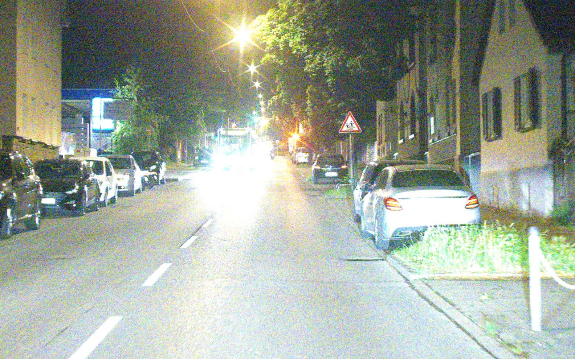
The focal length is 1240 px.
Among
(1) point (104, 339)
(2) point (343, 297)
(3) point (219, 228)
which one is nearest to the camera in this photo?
(1) point (104, 339)

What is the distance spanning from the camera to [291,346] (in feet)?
33.9

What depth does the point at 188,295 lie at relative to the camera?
1418 cm

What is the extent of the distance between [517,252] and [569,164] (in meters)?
11.0

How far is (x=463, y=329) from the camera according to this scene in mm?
11591

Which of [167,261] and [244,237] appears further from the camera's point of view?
[244,237]

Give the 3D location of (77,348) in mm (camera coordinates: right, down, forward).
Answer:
(-1702, 1360, 10090)

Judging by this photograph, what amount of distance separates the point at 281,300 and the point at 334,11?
28.5 m

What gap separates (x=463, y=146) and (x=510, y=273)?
2559cm

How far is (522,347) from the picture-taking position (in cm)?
1007

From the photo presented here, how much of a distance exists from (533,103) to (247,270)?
14223mm

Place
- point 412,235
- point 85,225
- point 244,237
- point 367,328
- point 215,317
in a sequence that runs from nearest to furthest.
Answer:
point 367,328 < point 215,317 < point 412,235 < point 244,237 < point 85,225

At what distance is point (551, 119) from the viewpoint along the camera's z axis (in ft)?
90.4

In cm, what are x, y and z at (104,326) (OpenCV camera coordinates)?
(-167, 133, 1138)

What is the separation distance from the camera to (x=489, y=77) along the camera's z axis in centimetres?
3555

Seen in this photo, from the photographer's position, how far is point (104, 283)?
15.5 meters

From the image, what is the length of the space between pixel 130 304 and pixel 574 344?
16.3ft

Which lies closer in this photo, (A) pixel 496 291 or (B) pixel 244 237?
(A) pixel 496 291

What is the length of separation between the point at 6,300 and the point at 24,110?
99.0ft

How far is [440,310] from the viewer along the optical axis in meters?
13.0

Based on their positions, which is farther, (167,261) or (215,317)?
(167,261)

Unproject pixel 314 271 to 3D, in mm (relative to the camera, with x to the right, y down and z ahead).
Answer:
(385, 1281, 17486)

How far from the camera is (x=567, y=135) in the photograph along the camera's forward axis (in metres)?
26.9
